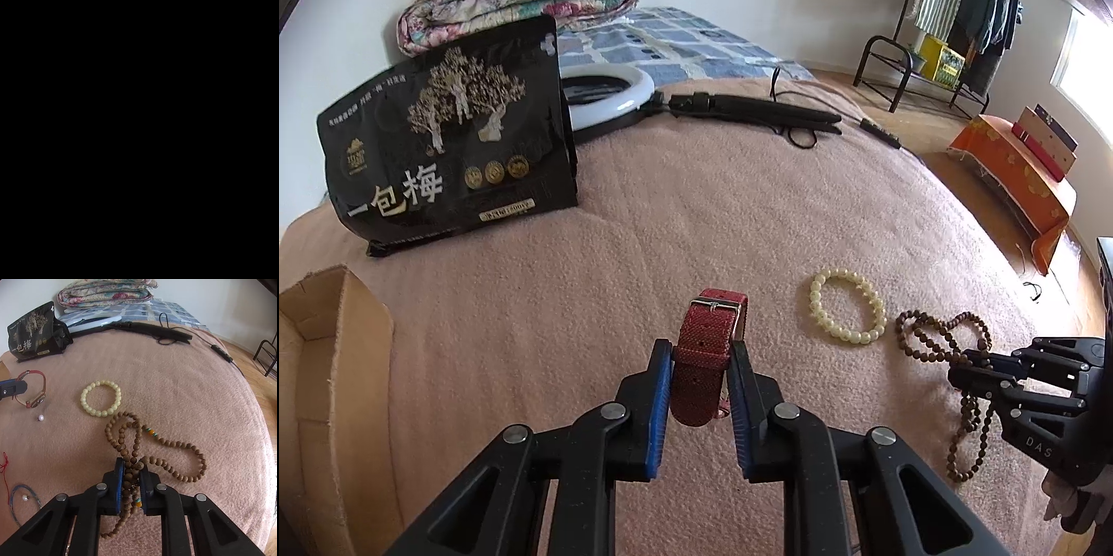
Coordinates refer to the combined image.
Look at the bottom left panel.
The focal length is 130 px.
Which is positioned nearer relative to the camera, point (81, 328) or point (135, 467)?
point (135, 467)

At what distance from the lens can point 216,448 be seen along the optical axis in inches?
5.49

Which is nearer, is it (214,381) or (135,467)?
(135,467)

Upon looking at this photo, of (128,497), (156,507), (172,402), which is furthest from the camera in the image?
(172,402)

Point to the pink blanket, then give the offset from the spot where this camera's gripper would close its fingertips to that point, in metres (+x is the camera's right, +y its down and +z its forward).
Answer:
(170, 375), offset (0.062, -0.116, 0.079)

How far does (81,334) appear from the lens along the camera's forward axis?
0.305 m

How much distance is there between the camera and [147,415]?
16.1 cm

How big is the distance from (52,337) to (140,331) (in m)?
0.225

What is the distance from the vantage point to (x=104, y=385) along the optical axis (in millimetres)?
188

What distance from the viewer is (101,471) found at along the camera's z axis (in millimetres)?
124

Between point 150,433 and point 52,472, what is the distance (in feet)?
0.408

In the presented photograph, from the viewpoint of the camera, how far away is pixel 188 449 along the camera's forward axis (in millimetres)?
138

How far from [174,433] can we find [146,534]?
11.6 centimetres

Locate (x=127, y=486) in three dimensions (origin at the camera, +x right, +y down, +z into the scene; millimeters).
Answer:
(-9, 59, 102)

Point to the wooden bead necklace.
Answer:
[170,445]

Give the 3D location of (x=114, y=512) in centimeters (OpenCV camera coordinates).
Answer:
(-1.2, 5.1, 5.7)

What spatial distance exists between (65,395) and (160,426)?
0.148 m

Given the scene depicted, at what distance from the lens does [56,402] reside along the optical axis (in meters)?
0.173

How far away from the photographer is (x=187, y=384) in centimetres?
19.4
